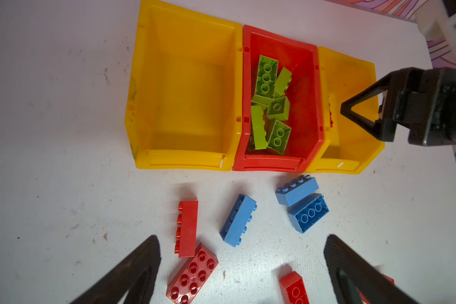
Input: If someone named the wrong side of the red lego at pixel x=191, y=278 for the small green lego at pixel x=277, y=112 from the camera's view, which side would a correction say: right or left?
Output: Right
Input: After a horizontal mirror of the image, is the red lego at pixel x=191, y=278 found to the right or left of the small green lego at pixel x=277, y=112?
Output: Right
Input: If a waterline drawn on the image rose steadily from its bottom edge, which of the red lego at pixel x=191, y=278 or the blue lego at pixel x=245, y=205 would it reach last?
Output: The blue lego
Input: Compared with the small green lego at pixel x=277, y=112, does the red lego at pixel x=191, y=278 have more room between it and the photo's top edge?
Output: Yes
